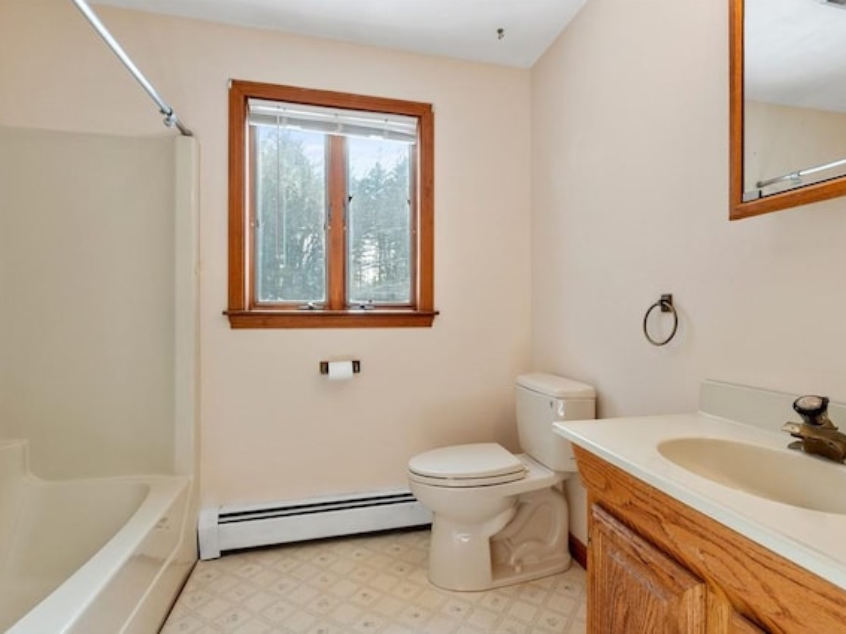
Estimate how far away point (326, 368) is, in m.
2.16
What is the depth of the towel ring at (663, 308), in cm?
145.6
